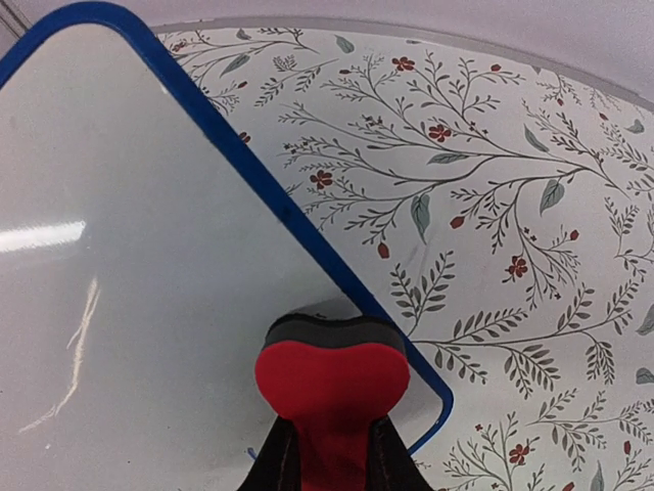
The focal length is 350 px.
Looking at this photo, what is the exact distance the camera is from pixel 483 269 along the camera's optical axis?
0.20m

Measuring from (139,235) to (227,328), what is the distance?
1.37 inches

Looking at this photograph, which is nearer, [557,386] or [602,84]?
[557,386]

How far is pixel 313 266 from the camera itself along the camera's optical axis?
0.10 meters

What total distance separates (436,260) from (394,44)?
19.3 cm

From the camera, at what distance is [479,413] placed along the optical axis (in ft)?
0.55

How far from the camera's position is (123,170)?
0.07 meters

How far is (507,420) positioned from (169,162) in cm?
20.5

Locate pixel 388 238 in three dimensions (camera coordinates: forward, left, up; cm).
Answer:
(21.0, -3.6, 0.3)

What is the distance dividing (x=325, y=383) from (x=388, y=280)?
12.7cm

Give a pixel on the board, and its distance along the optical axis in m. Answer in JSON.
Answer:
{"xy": [133, 276], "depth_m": 0.079}

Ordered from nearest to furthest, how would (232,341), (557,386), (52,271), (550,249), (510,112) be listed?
(52,271) → (232,341) → (557,386) → (550,249) → (510,112)

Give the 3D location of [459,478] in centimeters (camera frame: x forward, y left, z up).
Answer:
(15.8, -7.4, -13.3)

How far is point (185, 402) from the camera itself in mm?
94

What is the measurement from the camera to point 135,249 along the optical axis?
0.08 metres

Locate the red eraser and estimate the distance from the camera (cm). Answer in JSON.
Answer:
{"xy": [332, 383], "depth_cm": 8.0}

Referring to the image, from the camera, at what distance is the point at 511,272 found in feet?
0.63

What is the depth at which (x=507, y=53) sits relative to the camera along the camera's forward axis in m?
0.25

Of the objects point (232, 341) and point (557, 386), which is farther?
point (557, 386)
